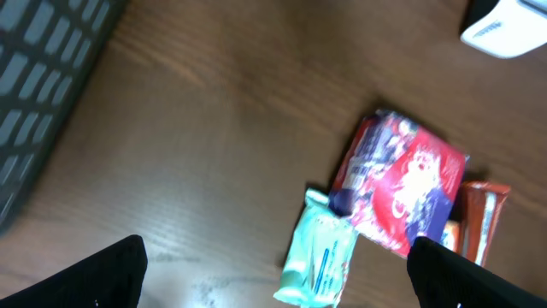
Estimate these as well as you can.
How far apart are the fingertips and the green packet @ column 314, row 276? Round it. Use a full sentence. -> Measured at the fingertips, my distance to the green packet @ column 314, row 276 is 0.22 m.
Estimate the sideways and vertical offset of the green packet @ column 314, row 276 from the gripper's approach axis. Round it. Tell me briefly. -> Shift 0.04 m to the right and 0.17 m down.
